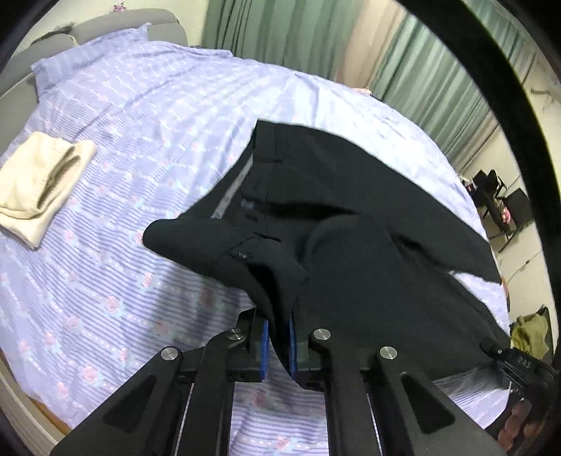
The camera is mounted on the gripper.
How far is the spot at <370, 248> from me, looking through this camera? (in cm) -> 27.5 cm.
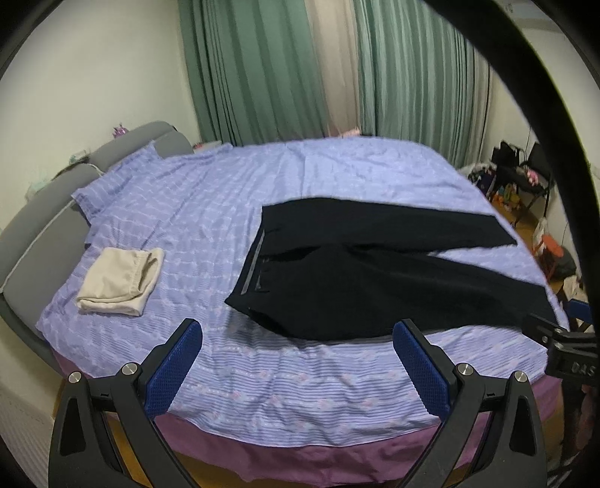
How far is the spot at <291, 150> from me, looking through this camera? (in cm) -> 113.4 cm.
